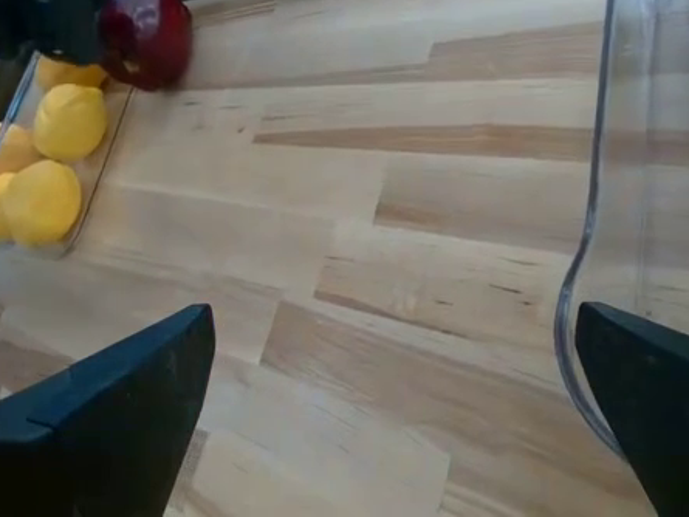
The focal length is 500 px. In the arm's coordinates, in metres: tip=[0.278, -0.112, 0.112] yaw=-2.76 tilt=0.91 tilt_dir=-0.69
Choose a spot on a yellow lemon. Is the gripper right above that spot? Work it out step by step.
Yellow lemon: pixel (71, 115)
Going straight down, the gripper lands at: (540, 385)
Error right in the image ≈ -0.332 m
Error up in the image ≈ 0.227 m
Image right, in the arm's axes = (cos(yaw), sin(yaw)) = (cos(-2.76), sin(-2.76)) = (-0.928, -0.372)
Image up, in the arm's axes = (-sin(yaw), cos(yaw)) = (0.372, -0.928)
Move = error right · image right + error up · image up = -0.332 · (-0.928, -0.372) + 0.227 · (0.372, -0.928) = (0.393, -0.087) m
Target = tip + move = (0.278, -0.112) + (0.393, -0.087) = (0.671, -0.199) m
Distance to move = √(0.393² + (-0.087)²) = 0.403 m
Lined up (within 0.02 m)? 0.403 ≥ 0.02, so no
